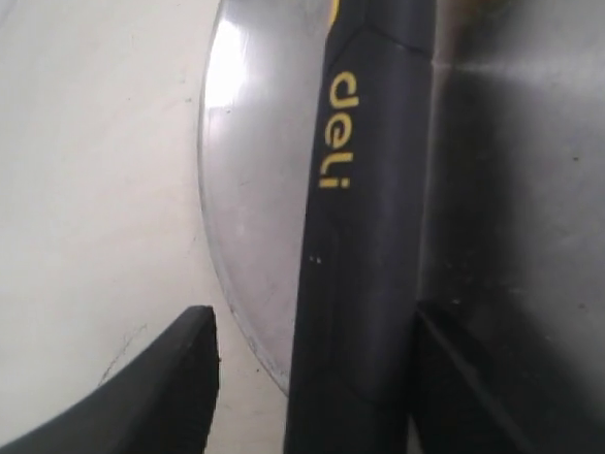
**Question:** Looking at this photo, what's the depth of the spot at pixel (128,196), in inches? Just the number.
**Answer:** 10.5

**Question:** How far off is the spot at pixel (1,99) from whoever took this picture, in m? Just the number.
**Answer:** 0.485

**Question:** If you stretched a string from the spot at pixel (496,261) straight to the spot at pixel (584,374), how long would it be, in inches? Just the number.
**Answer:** 1.1

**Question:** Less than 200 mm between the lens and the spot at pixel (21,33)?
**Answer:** No

